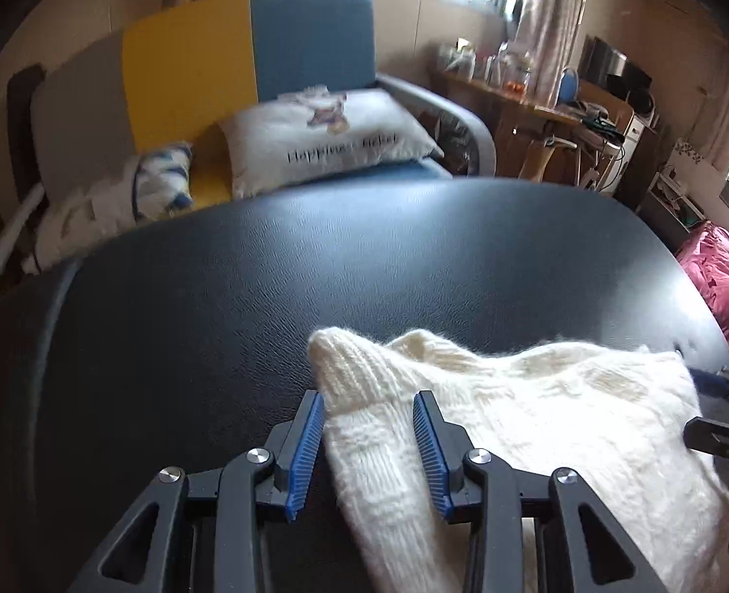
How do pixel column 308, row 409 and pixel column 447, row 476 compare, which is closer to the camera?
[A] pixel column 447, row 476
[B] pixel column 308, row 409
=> A
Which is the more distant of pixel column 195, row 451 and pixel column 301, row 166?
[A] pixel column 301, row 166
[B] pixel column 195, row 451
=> A
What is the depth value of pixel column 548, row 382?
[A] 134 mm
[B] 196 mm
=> A
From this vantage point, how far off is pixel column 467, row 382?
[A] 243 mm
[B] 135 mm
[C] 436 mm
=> B
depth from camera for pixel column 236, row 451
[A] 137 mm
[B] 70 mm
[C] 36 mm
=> A
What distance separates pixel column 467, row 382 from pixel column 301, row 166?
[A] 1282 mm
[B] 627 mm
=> B
